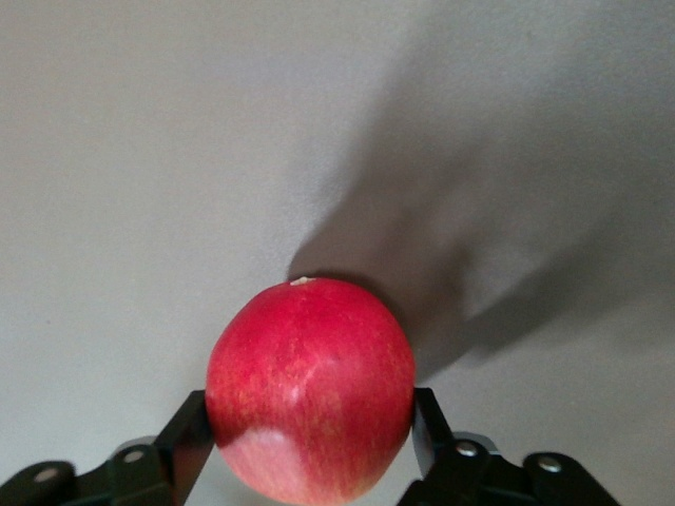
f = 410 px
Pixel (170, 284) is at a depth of 19.7 centimetres.
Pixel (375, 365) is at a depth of 12.8 centimetres.
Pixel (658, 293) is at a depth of 11.6 centimetres.
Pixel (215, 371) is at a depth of 13.6 centimetres.
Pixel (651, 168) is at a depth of 10.4 centimetres.
